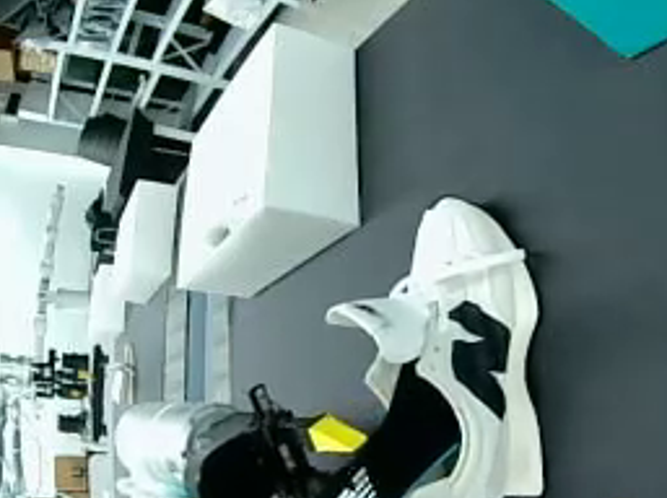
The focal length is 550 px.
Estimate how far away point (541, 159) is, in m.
0.476
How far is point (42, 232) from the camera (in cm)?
401.5
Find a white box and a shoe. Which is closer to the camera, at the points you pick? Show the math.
White box: at (273, 156), depth ≈ 63.3 cm
Shoe: at (458, 320), depth ≈ 44.2 cm
Depths: 44.2 < 63.3
Closer: shoe
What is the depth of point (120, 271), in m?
1.695
